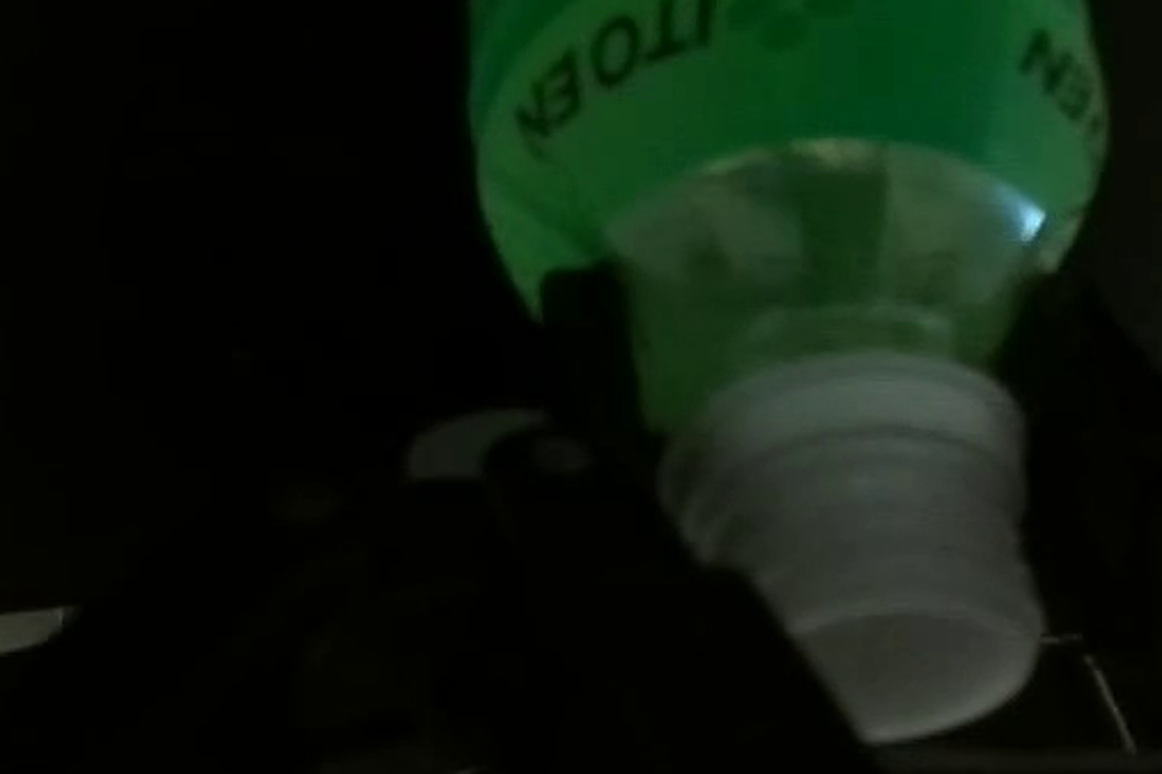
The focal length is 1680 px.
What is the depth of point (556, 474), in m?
0.124
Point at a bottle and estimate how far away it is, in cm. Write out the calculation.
Location: (779, 24)
Endpoints: (474, 62), (1089, 39)
Size in pixels = sqrt((1089 - 474)^2 + (62 - 39)^2) = 615 px
True size: about 6.1 cm
Distance from the camera = focal length * true size / size in pixels = 1680 * 6.1 / 615 = 16.7 cm
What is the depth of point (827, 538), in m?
0.136
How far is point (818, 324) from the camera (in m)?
0.149
